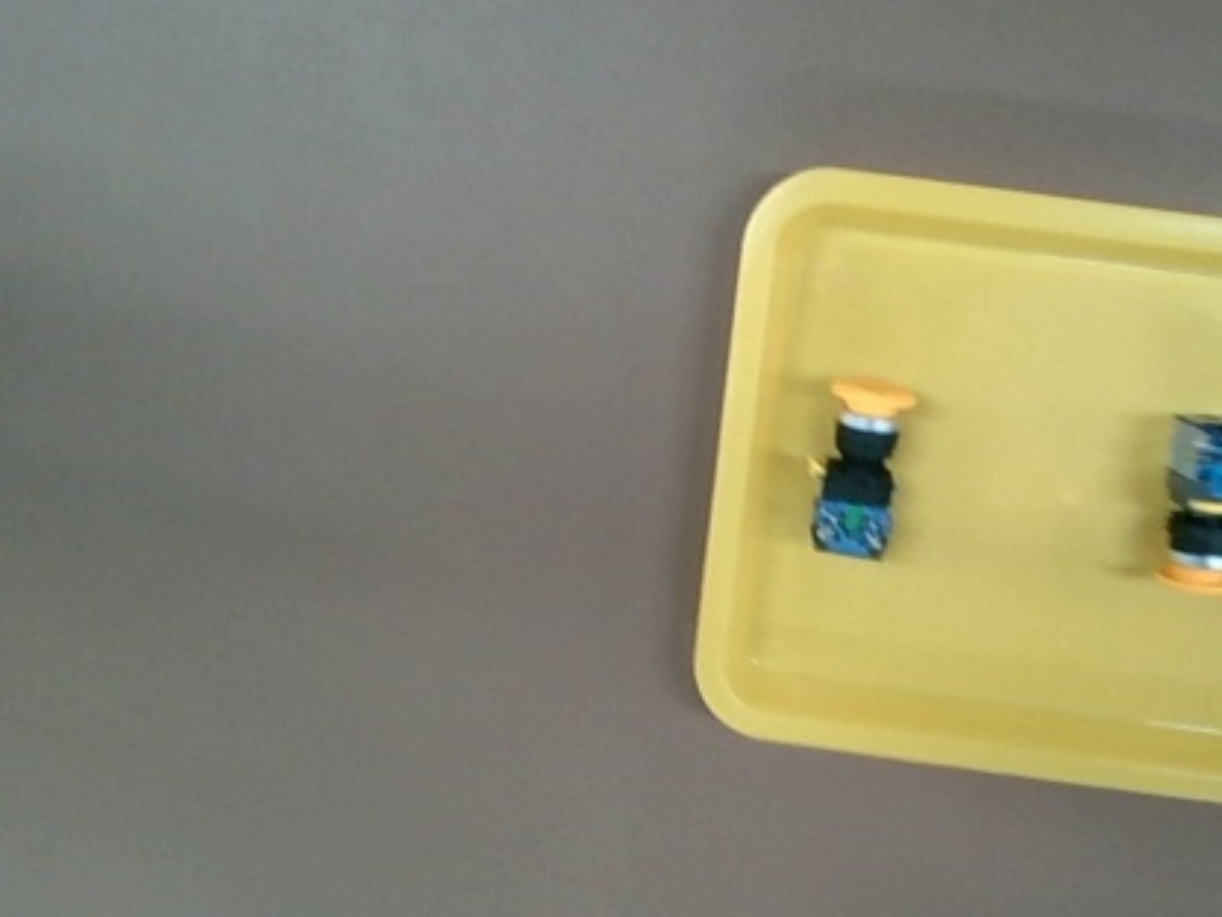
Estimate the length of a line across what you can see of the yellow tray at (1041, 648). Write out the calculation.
Actual size ≈ 26.5 cm
Opposite edges: (1065, 780), (1139, 209)
Size in pixels = √((1139 - 1065)² + (780 - 209)²) = 576 px
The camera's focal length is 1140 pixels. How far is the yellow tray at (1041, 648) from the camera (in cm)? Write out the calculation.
Depth = focal length × actual size / size in pixels = 1140 × 26.5 / 576 = 52.4 cm
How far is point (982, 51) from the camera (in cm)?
49.2
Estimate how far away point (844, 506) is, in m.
0.513
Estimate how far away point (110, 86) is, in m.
0.520
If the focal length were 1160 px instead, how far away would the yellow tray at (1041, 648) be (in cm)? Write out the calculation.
Depth = focal length × actual size / size in pixels = 1160 × 26.5 / 576 = 53.4 cm
